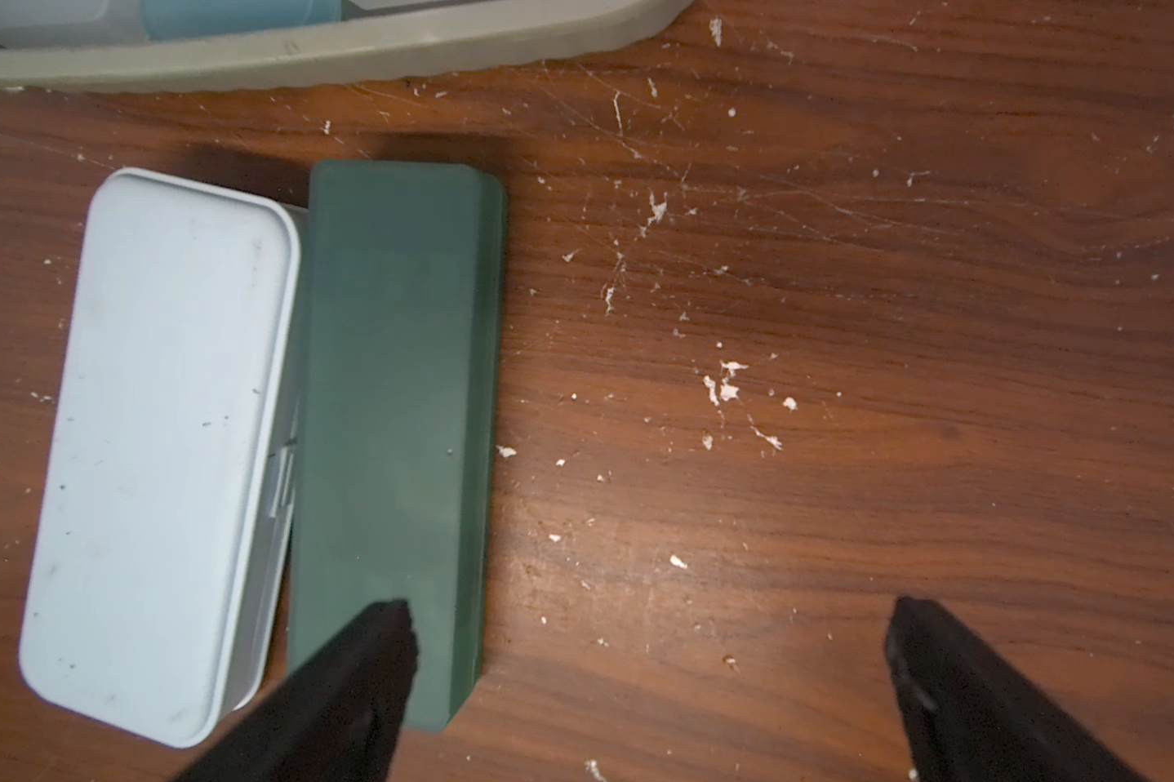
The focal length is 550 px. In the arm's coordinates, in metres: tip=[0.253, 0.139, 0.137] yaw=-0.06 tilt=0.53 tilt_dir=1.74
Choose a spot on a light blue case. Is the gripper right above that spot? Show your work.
Light blue case: at (167, 440)
Where the gripper would land: (666, 476)
Gap right in the image ≈ -0.191 m
Gap up in the image ≈ 0.013 m
Image right, in the arm's axes = (cos(yaw), sin(yaw)) = (cos(-0.06), sin(-0.06)) = (0.998, -0.060)
Image up, in the arm's axes = (-sin(yaw), cos(yaw)) = (0.060, 0.998)
Move = gap right × image right + gap up × image up = -0.191 × (0.998, -0.060) + 0.013 × (0.060, 0.998) = (-0.190, 0.024) m
Target = tip + move = (0.253, 0.139) + (-0.190, 0.024) = (0.063, 0.163) m
Length of the move = √((-0.190)² + 0.024²) = 0.192 m
Lined up (within 0.02 m)? 0.192 ≥ 0.02, so no
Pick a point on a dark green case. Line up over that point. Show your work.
Dark green case: at (395, 405)
Where the gripper would land: (666, 476)
Gap right in the image ≈ -0.100 m
Gap up in the image ≈ 0.027 m
Image right, in the arm's axes = (cos(yaw), sin(yaw)) = (cos(-0.06), sin(-0.06)) = (0.998, -0.060)
Image up, in the arm's axes = (-sin(yaw), cos(yaw)) = (0.060, 0.998)
Move = gap right × image right + gap up × image up = -0.100 × (0.998, -0.060) + 0.027 × (0.060, 0.998) = (-0.098, 0.033) m
Target = tip + move = (0.253, 0.139) + (-0.098, 0.033) = (0.155, 0.172) m
Length of the move = √((-0.098)² + 0.033²) = 0.103 m
Lined up before the move (within 0.02 m)? 0.103 ≥ 0.02, so no
